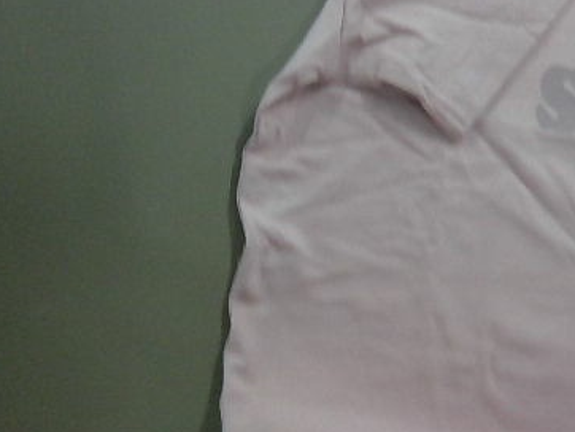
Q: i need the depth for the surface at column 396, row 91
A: 37.9 cm
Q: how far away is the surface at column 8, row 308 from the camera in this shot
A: 36.3 cm
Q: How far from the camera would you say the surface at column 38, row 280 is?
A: 36.5 cm
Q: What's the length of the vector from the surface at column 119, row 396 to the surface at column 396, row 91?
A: 20.4 cm
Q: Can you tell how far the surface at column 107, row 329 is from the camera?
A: 36.3 cm
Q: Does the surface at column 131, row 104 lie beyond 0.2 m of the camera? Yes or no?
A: yes
